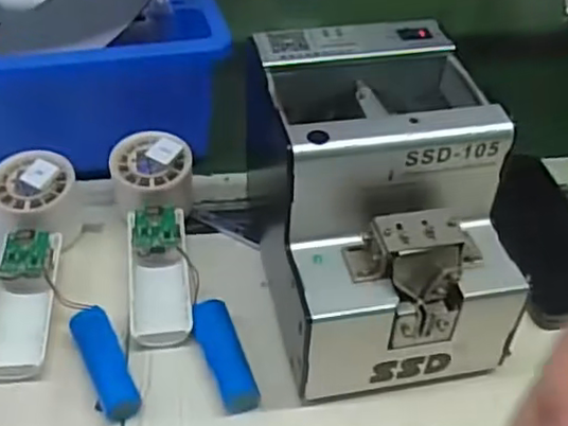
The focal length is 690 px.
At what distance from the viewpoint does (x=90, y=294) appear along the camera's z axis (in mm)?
467

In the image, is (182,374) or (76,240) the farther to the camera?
(76,240)

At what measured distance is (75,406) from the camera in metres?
0.40

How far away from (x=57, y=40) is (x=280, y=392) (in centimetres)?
45.8

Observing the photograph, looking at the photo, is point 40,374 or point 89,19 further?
point 89,19

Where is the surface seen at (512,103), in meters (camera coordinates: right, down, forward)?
(0.303, -0.145, 0.927)

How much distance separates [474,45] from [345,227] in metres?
0.62

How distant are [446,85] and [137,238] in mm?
226

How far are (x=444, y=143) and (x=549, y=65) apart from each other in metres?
0.60

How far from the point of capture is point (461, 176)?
387 millimetres

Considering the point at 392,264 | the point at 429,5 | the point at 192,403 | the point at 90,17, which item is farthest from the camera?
the point at 429,5

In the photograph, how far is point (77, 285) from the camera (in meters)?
0.47

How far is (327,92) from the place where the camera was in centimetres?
44.5

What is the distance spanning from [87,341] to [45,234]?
0.09 meters

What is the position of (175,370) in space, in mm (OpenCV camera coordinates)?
(-66, 96, 423)

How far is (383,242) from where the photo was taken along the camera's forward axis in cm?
36.6

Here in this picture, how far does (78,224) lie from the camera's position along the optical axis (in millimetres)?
503

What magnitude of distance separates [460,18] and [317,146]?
26.34 inches

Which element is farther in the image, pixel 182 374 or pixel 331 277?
pixel 182 374

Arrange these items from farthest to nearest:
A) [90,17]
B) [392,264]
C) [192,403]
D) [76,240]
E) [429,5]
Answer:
1. [429,5]
2. [90,17]
3. [76,240]
4. [192,403]
5. [392,264]

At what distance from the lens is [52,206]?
465 mm

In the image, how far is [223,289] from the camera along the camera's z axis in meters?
0.47

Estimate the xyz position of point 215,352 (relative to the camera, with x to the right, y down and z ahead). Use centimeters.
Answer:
(-4.1, 8.3, 41.4)
